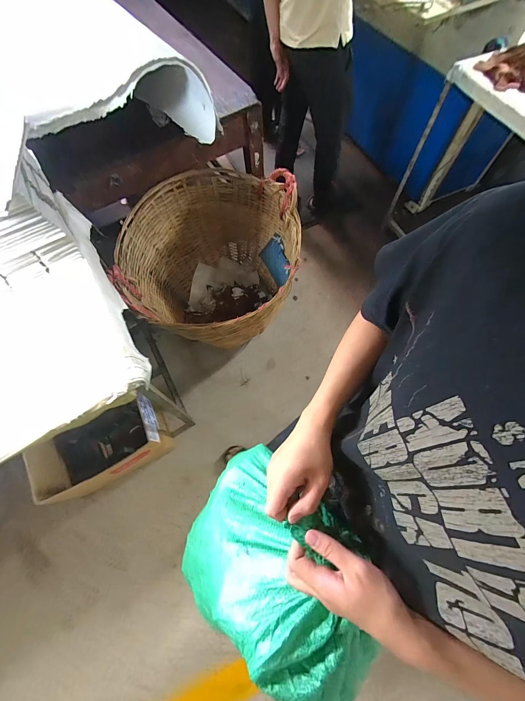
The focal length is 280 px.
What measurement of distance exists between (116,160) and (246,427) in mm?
1263

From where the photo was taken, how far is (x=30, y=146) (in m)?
0.834

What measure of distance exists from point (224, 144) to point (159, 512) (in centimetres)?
163.6

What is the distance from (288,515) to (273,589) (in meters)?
0.153

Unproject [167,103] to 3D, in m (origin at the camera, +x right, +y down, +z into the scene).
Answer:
(-0.360, -0.931, 1.074)

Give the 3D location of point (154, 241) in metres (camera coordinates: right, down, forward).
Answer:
(-0.518, -0.521, 1.364)

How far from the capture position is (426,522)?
0.880 ft

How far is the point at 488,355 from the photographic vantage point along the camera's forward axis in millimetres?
215

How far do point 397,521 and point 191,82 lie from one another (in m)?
1.277

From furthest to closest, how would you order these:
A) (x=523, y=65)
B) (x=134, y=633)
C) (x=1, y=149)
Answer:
(x=134, y=633) > (x=523, y=65) > (x=1, y=149)

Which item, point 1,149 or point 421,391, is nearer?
point 421,391

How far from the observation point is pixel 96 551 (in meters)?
1.245

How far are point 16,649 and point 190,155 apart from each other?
6.942ft

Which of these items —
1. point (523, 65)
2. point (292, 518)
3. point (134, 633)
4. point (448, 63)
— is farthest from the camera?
point (448, 63)

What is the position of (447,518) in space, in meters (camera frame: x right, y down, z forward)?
(0.159, 0.145, 0.245)

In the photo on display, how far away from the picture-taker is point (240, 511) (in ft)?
1.615

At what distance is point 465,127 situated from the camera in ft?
5.071

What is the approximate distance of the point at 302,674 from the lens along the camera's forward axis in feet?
1.194

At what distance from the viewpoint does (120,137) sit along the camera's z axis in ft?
3.227

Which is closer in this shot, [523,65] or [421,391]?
[421,391]

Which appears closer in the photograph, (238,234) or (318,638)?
(318,638)

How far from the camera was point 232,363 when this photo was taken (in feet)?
5.054

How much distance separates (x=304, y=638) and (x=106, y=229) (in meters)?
1.548
